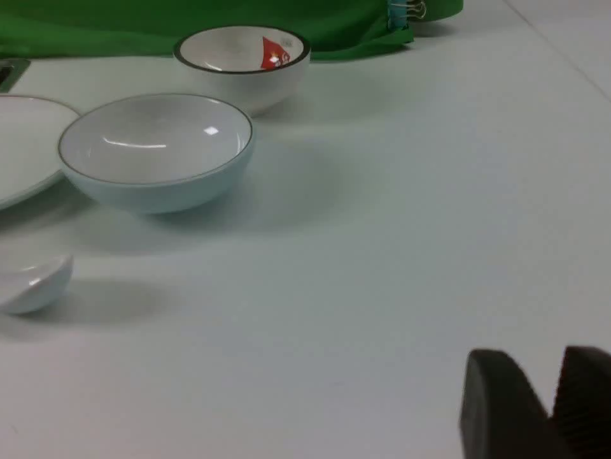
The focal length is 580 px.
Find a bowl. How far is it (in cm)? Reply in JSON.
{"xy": [154, 150], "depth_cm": 45.8}
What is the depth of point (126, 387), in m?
0.28
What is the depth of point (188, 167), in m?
0.44
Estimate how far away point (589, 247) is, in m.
0.37
